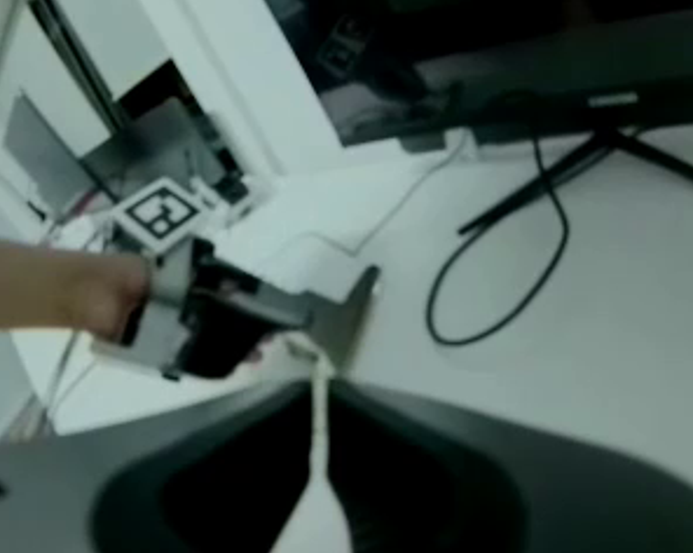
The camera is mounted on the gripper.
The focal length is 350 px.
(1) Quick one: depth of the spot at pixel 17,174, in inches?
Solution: 69.7 in.
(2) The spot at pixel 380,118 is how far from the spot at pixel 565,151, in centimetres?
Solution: 24.4 cm.
